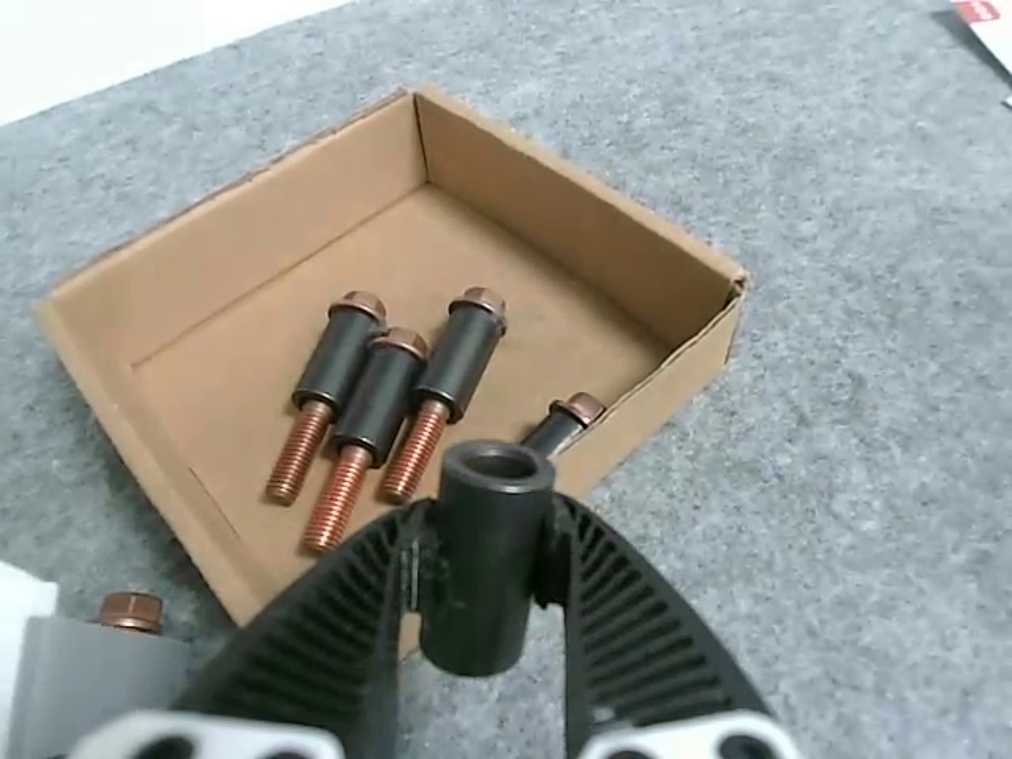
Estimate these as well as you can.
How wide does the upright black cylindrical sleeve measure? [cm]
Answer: roughly 2.1 cm
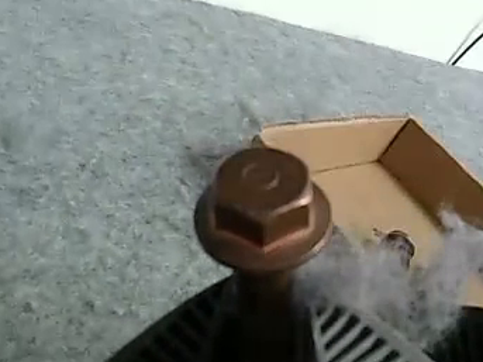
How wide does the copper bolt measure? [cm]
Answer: roughly 2.1 cm
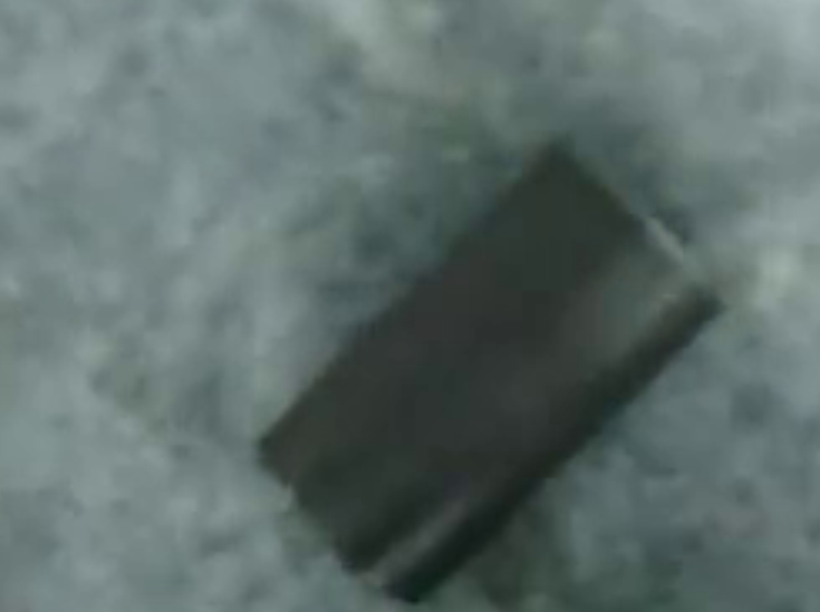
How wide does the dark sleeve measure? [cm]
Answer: roughly 1.6 cm
